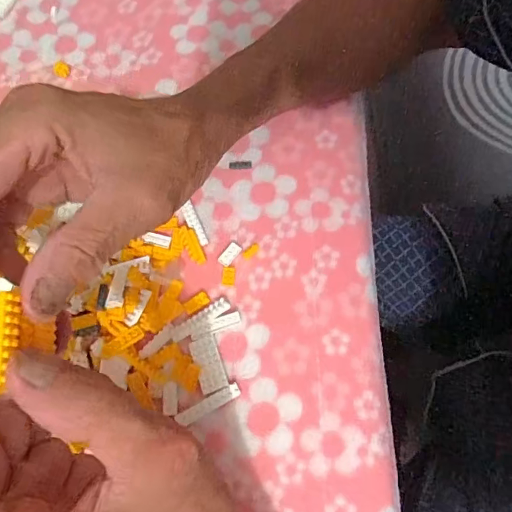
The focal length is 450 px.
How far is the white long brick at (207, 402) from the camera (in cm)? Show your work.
Opposite edges: (178, 423), (238, 387)
True size ≈ 4.1 cm
Size in pixels = √((238 − 178)² + (423 − 387)²) = 70 px
Depth = focal length × true size / size in pixels = 450 × 4.1 / 70 = 26.4 cm
